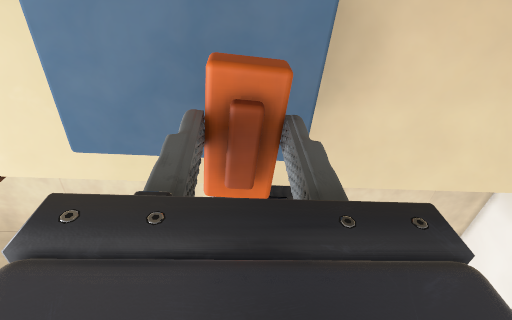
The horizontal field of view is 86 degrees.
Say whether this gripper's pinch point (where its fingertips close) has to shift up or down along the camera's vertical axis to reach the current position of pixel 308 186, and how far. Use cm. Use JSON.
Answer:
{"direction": "down", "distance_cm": 3.0}

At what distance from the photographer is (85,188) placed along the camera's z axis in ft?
4.639

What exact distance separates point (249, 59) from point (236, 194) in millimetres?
85

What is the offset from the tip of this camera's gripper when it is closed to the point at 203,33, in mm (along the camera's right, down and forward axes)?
(-38, -90, 75)

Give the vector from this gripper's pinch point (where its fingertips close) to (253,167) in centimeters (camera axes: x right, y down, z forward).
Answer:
(0.6, 2.4, -0.4)

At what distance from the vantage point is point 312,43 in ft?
0.811

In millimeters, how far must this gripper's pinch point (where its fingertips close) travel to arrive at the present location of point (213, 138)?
19

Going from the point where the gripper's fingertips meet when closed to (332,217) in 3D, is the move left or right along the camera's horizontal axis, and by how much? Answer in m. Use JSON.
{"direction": "right", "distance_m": 0.028}

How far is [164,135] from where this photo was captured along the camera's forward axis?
0.961 ft

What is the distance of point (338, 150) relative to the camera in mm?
418

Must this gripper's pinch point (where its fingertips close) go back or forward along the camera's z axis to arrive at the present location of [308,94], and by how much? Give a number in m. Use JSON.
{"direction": "forward", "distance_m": 0.112}

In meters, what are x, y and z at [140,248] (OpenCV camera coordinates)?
(-0.026, 0.020, 0.062)

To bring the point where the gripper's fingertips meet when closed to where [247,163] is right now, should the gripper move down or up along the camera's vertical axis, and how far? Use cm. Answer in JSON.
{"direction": "down", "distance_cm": 2.1}

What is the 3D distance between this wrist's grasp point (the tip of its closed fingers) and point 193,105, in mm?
130

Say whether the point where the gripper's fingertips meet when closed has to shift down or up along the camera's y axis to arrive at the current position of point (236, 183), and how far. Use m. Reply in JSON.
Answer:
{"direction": "down", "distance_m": 0.033}

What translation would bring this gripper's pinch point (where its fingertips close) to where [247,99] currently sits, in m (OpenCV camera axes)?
(0.003, -0.013, -0.017)

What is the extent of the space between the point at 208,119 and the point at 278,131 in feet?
0.131

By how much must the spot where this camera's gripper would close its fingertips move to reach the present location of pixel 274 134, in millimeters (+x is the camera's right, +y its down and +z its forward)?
(18, 5, -4)

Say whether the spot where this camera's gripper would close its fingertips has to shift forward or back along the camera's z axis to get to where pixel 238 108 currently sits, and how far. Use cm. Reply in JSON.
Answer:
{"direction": "back", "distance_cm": 2.5}

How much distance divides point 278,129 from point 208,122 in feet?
0.130
